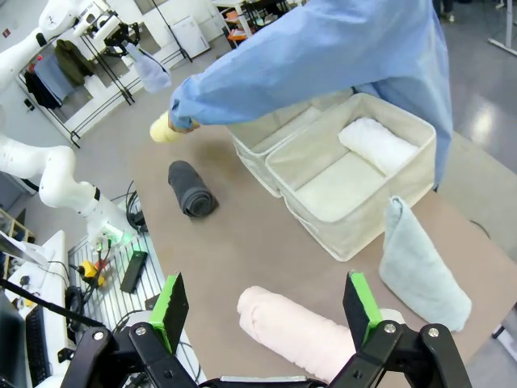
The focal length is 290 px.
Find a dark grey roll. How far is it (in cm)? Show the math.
Pixel: (196, 200)
Edges: (177, 198), (202, 180)
Size in pixels = √((202 − 177)² + (198 − 180)²) = 31 px
True size ≈ 7.7 cm
Distance = focal length × true size / size in pixels = 290 × 7.7 / 31 = 72.0 cm
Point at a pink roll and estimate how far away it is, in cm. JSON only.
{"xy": [304, 337], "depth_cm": 41.7}
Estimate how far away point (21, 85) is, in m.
2.833
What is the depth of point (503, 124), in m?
1.485
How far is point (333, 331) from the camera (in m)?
0.413
